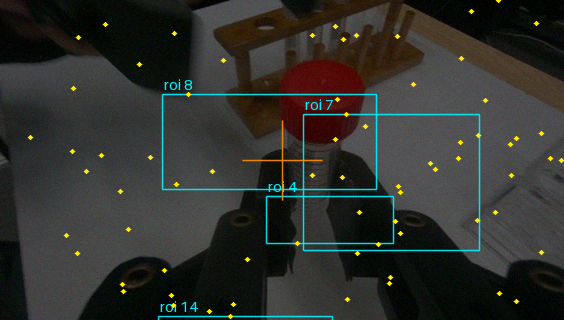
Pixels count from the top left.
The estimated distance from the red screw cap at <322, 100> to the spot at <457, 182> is 24.6 centimetres.
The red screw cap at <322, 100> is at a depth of 6.3 centimetres.
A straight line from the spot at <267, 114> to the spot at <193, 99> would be 9.4 centimetres long.
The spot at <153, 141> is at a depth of 28.5 centimetres.
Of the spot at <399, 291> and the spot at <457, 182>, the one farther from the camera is the spot at <457, 182>.
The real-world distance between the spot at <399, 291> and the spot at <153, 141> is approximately 27.0 centimetres.
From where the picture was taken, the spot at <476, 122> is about 30.3 centimetres away.
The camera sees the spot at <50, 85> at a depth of 33.9 centimetres.
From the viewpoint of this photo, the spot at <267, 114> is 28.7 centimetres away.
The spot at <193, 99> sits 32.4 centimetres from the camera.
